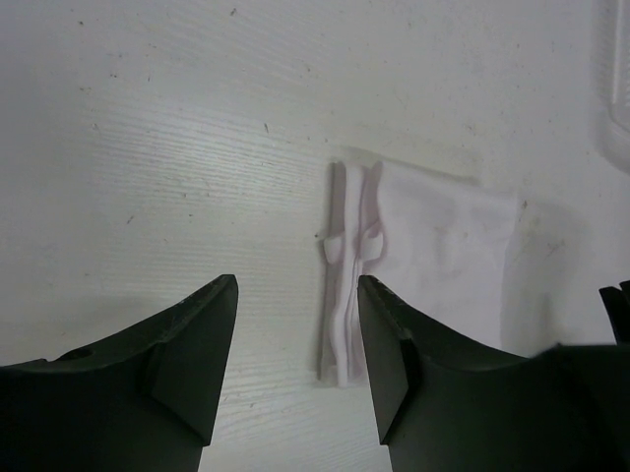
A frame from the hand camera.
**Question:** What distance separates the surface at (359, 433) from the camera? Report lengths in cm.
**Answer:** About 27.3 cm.

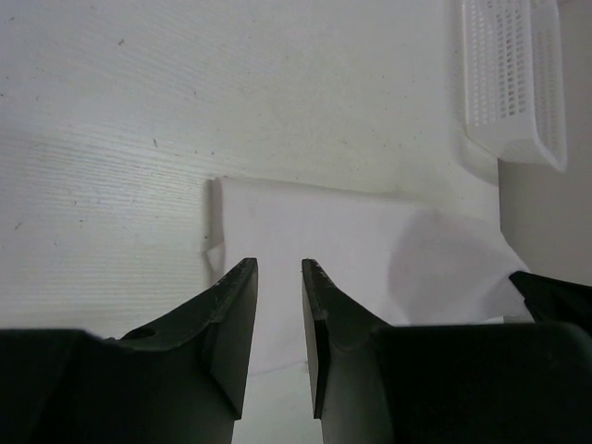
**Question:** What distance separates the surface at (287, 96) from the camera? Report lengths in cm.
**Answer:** About 32.4 cm.

